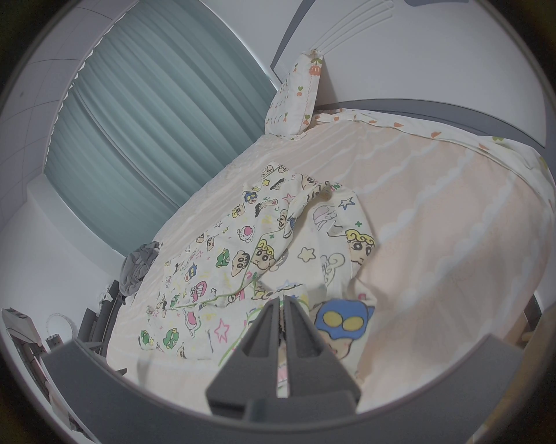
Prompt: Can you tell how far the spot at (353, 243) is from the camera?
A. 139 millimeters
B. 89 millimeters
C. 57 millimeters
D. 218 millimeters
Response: A. 139 millimeters

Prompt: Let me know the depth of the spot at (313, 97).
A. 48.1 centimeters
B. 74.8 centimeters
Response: A. 48.1 centimeters

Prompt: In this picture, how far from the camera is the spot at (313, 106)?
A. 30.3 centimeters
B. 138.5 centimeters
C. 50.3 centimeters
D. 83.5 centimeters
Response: C. 50.3 centimeters

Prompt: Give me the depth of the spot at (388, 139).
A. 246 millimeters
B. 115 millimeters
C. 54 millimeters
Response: A. 246 millimeters

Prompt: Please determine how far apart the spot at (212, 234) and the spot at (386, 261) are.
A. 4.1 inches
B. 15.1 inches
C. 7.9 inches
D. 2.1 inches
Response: B. 15.1 inches

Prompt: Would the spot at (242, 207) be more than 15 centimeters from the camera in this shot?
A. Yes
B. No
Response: A. Yes

